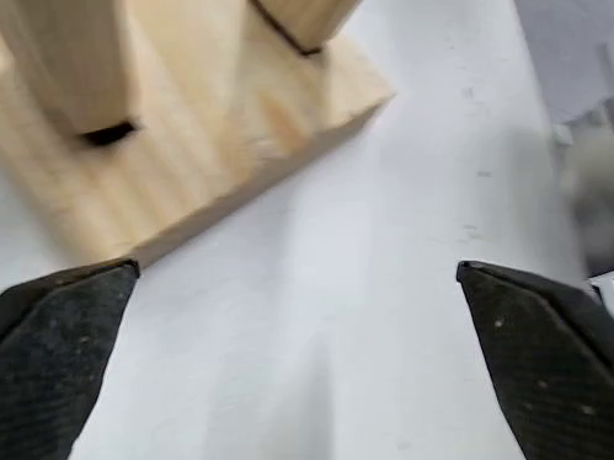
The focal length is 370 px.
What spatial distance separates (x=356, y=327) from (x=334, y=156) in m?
0.08

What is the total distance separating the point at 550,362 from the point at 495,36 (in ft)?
0.95

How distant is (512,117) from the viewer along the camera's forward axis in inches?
9.88

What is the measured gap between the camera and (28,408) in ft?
0.19

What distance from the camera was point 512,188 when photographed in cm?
22.1

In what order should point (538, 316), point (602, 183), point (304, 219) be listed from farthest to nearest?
point (602, 183)
point (304, 219)
point (538, 316)

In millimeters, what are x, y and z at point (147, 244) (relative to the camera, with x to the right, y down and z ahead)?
(-50, 4, 114)

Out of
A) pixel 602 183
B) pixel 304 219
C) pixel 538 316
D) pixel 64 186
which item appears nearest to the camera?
pixel 538 316

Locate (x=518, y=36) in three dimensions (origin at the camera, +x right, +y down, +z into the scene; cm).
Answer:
(16.3, -15.0, 29.9)

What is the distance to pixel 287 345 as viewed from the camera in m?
0.13

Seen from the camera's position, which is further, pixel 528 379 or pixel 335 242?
pixel 335 242

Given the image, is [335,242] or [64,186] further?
[335,242]

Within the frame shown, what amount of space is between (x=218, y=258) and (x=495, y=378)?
9.0 cm

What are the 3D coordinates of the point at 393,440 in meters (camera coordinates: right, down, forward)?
(0.030, 0.074, 0.131)

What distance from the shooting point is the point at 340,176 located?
17.2 centimetres

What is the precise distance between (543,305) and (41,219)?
134mm

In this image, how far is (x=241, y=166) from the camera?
5.27 inches

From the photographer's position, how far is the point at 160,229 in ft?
0.38

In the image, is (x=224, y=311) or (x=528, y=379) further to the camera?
(x=224, y=311)

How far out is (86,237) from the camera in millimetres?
107

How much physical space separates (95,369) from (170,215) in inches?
2.11

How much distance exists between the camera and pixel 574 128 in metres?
0.27

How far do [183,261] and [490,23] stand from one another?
29.3 centimetres
